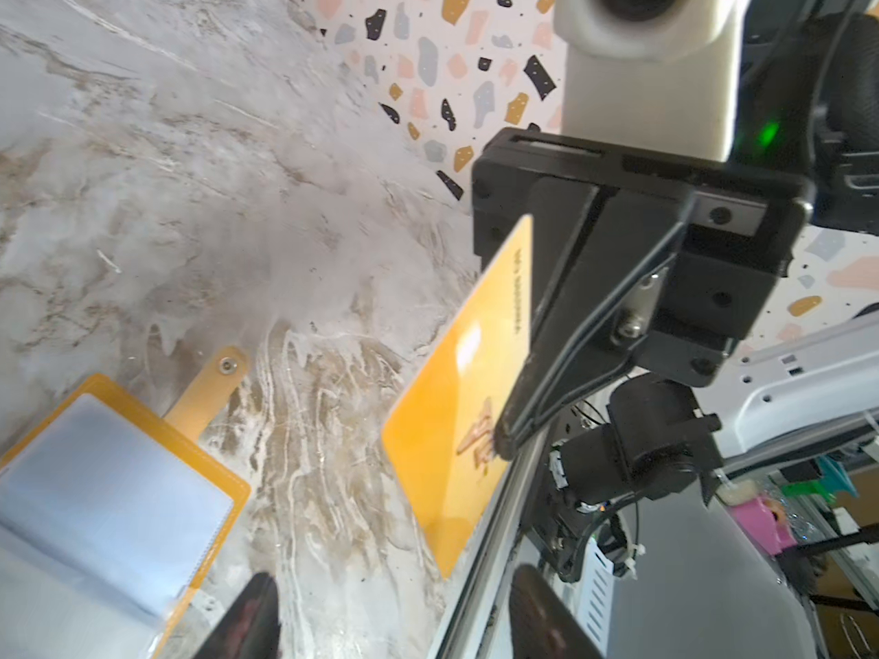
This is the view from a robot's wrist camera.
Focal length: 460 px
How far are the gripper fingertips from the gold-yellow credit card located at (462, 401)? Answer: 4.1 centimetres
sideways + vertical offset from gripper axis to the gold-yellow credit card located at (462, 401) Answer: 1.6 centimetres to the right / 3.2 centimetres up
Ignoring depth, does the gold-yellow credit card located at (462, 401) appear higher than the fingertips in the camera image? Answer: yes
